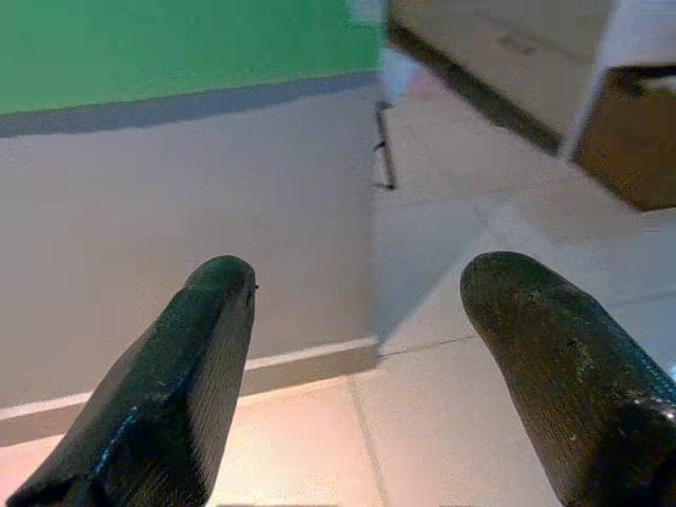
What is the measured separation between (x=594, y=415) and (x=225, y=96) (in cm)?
50.2

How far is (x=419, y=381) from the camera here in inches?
33.66

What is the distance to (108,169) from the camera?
0.516 meters

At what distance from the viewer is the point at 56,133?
0.477 meters

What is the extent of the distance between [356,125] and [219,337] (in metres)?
0.509

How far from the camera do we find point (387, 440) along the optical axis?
78.4cm

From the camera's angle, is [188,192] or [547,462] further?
[188,192]

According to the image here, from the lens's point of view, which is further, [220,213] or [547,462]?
[220,213]

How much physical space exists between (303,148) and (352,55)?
0.128 m

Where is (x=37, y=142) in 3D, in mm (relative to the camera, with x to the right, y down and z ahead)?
(-341, -123, 479)

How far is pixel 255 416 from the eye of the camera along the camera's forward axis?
828 millimetres

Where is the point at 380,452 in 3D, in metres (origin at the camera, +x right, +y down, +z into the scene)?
(0.076, 0.367, 0.771)

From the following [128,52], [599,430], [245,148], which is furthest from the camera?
[245,148]

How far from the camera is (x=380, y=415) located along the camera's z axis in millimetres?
816

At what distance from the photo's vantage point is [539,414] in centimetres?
7.6

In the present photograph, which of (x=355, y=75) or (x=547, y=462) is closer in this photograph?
(x=547, y=462)

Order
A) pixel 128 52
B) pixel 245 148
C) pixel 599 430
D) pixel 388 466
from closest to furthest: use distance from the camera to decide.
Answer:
1. pixel 599 430
2. pixel 128 52
3. pixel 245 148
4. pixel 388 466

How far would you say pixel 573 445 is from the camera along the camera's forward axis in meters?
0.067

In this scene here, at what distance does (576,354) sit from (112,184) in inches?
22.47

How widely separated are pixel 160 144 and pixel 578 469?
1.754 feet

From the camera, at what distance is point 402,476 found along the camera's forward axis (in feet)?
2.432

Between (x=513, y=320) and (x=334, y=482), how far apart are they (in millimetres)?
767

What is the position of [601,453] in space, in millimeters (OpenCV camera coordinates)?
(39, 30, 62)
